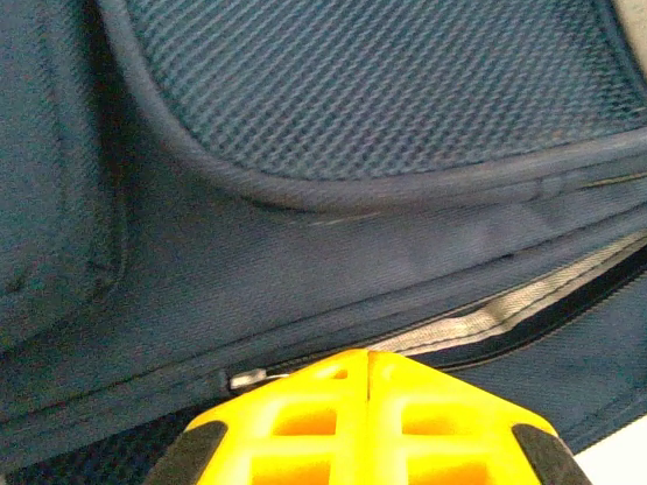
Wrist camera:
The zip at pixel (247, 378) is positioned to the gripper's left.
